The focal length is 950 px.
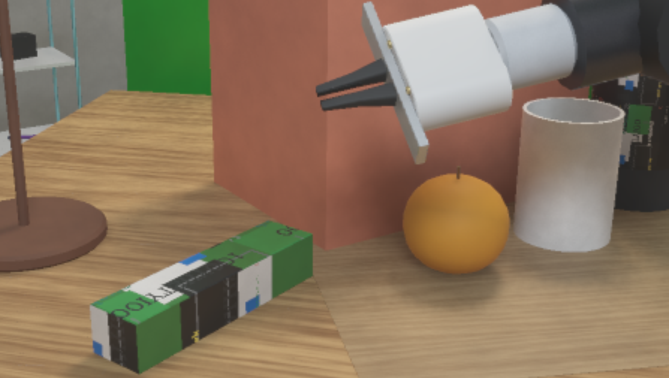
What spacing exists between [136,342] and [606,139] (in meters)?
0.407

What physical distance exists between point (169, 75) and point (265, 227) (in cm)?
67.6

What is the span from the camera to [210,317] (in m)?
0.654

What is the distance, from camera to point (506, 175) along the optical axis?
0.892 metres

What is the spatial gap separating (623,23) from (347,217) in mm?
311

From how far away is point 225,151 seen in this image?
0.915m

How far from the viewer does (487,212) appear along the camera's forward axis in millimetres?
721

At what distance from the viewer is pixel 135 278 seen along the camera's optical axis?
739 mm

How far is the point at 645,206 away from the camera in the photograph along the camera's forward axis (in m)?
0.888

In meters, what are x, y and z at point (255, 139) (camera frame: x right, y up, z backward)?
(-0.072, 0.045, -0.860)

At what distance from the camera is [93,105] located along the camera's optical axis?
1220mm

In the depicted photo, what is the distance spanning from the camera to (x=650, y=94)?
0.852 metres

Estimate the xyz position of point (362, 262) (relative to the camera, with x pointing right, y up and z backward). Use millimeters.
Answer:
(23, -59, -775)

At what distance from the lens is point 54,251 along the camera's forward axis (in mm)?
753

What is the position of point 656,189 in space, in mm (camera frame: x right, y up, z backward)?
(288, 0, -882)

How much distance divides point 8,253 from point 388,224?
1.048 ft
